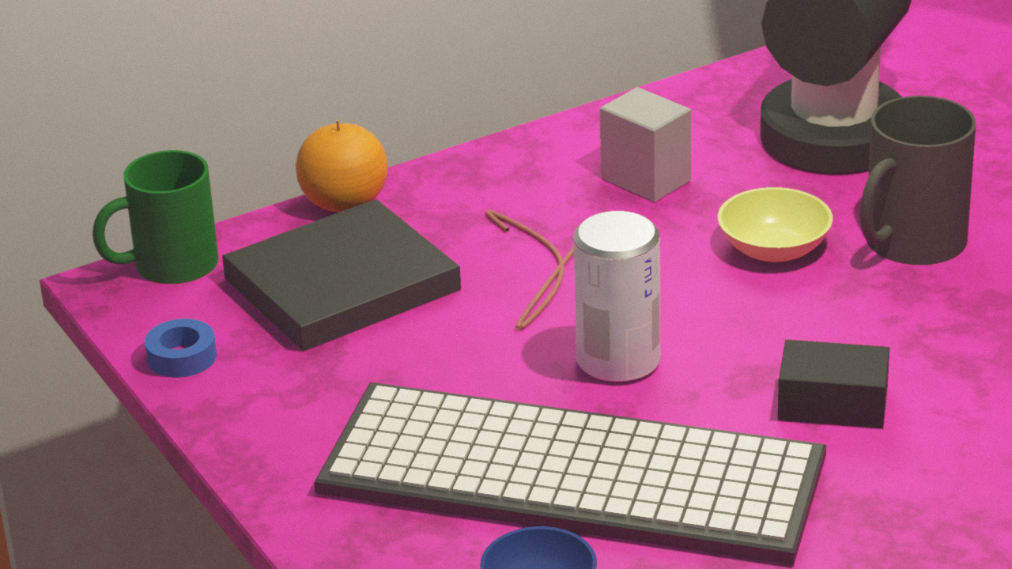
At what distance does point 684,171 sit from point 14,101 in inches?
23.79

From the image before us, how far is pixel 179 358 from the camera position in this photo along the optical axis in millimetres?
2014

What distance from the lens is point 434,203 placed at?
223.2 cm

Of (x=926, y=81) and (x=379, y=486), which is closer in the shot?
(x=379, y=486)

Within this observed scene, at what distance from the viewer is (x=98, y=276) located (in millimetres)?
2153

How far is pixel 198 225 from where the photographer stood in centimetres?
212.0

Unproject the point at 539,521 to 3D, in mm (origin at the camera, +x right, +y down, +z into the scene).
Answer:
(24, 171, 1844)

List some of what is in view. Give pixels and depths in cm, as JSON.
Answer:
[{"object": "mug", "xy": [165, 218], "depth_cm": 210.3}]

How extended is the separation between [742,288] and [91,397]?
724 millimetres

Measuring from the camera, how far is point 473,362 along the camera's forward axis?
6.648 ft

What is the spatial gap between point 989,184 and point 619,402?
0.45m

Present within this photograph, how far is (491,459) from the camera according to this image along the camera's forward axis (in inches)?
74.63

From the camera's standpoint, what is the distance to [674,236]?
2.17 m

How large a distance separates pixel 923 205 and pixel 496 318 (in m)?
0.36

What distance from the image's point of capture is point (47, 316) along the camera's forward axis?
2423 mm

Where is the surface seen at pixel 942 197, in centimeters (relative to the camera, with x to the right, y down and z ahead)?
(35.7, -7.1, 208.6)

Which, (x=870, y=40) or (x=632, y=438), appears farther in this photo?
(x=870, y=40)
